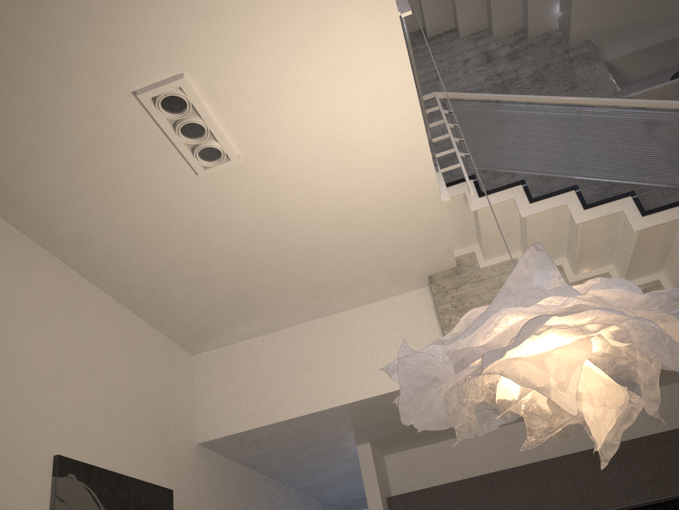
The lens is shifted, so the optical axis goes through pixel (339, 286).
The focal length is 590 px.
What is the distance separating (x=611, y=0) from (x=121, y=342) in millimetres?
5022

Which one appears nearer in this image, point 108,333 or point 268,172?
point 268,172

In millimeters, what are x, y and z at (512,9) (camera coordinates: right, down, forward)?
(1655, -2647, 5603)

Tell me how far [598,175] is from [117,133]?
2934 mm

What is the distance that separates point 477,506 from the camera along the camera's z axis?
5528 millimetres

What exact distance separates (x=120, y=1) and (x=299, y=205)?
64.3 inches

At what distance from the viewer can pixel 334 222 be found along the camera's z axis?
4.02 metres

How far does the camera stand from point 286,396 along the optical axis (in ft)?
16.1

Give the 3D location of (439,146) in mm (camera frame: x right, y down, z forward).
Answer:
(928, -1299, 5422)

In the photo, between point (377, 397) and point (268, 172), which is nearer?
point (268, 172)

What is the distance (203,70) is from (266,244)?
148 centimetres

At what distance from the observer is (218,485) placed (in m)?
5.10

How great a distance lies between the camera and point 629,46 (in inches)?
219

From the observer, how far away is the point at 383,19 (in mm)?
2750

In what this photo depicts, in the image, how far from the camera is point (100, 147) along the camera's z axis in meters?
3.11

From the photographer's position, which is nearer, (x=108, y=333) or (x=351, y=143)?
(x=351, y=143)

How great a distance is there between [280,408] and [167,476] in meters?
1.02

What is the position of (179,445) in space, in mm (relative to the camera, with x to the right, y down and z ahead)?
(-1271, 1251, 4658)

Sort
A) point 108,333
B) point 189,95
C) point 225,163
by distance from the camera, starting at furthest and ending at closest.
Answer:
1. point 108,333
2. point 225,163
3. point 189,95

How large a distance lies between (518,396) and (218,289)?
3083 mm

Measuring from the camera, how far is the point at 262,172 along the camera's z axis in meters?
3.49

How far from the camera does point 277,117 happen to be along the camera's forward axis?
314cm

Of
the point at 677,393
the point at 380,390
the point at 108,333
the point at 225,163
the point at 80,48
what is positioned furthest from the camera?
the point at 677,393
